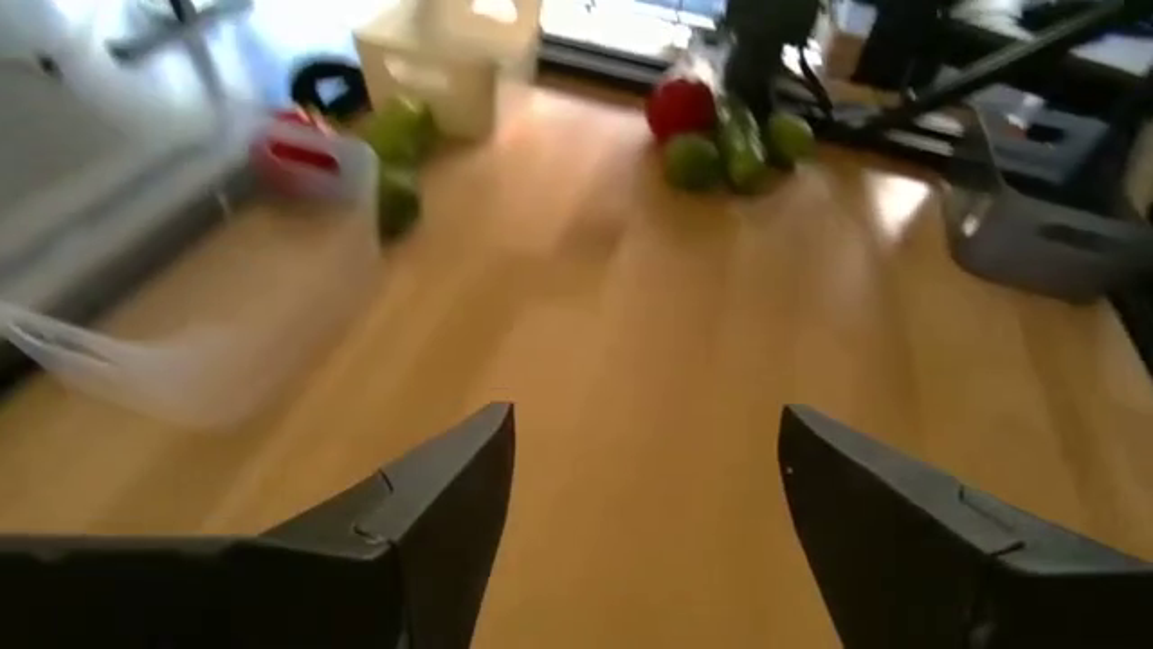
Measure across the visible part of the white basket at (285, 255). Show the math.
Physical span ≈ 21.6 cm
Edges: (76, 387), (375, 164)
Span in pixels = sqrt((375 - 76)^2 + (387 - 164)^2) = 373 px
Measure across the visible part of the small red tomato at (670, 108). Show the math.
Physical span ≈ 6.4 cm
Edges: (648, 114), (713, 99)
Span in pixels = sqrt((713 - 648)^2 + (114 - 99)^2) = 67 px
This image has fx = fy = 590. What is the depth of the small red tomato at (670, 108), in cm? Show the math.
Depth = focal length * physical span / span in pixels = 590 * 6.4 / 67 = 56.4 cm
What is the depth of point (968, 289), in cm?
49.8
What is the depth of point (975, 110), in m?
0.565
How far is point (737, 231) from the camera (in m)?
0.515
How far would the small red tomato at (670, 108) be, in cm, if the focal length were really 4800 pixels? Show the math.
Depth = focal length * physical span / span in pixels = 4800 * 6.4 / 67 = 458.5 cm
